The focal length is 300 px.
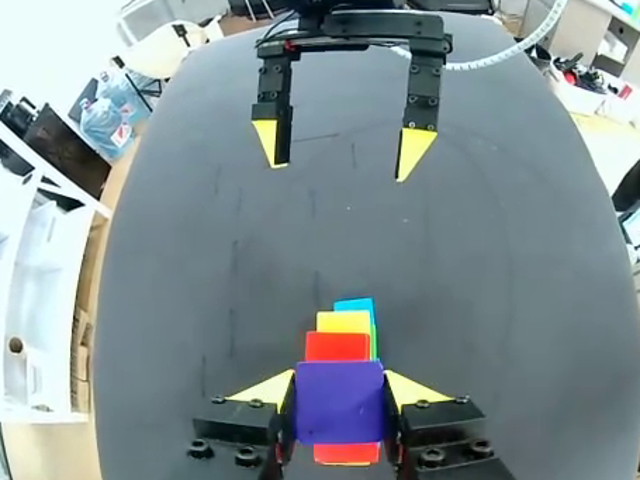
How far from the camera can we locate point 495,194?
0.900 ft

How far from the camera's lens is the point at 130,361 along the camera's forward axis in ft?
0.890

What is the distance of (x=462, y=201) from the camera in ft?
0.911

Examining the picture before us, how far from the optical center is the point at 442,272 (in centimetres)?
25.4

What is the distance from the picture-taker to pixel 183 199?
34.3 centimetres

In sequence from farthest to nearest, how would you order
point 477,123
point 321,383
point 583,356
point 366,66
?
point 366,66 → point 477,123 → point 583,356 → point 321,383

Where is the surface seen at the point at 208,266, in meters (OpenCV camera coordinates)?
(-0.118, 0.027, 0.298)

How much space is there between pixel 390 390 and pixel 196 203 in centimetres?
31.7

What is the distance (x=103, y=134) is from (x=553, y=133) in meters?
2.132

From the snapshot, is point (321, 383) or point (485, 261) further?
point (485, 261)

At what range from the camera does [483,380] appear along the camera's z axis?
0.208 m

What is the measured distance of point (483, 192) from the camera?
0.913 ft

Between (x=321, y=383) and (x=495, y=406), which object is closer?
(x=321, y=383)

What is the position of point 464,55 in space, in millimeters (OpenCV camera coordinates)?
(229, -309, 375)

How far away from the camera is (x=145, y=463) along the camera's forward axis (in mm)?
220

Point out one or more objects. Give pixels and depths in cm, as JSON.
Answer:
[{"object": "purple cube", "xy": [339, 403], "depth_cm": 9.0}]

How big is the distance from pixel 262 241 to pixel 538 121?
39.5 centimetres

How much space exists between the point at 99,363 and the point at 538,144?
627 millimetres
